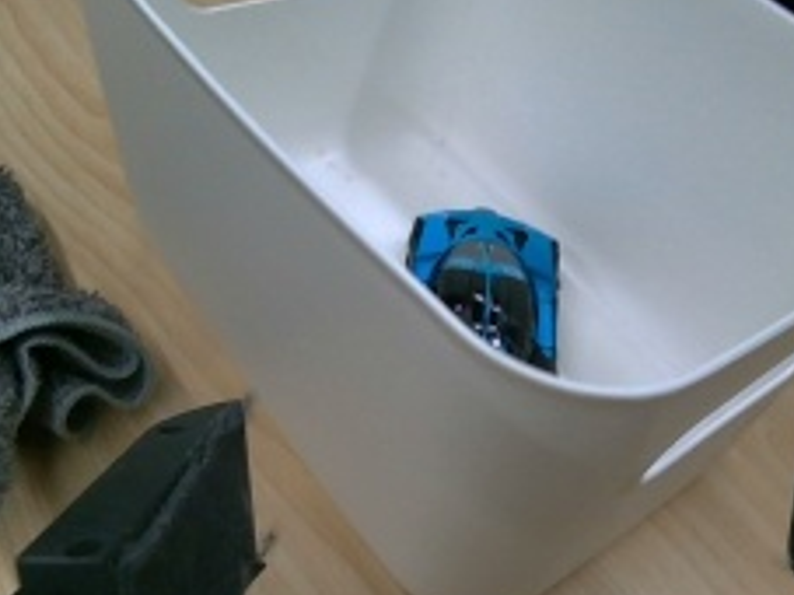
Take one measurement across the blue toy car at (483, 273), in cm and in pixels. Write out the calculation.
Physical span: about 6.9 cm
Edge pixels: (409, 241), (553, 305)
Apparent span = sqrt((553 - 409)^2 + (305 - 241)^2) = 158 px
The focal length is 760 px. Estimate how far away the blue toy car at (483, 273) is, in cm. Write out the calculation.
Distance = focal length * physical span / apparent span = 760 * 6.9 / 158 = 33.2 cm
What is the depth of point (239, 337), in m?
0.28
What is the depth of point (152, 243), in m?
0.33
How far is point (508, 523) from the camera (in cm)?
18.8
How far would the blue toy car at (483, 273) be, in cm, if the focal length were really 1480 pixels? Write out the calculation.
Distance = focal length * physical span / apparent span = 1480 * 6.9 / 158 = 64.6 cm
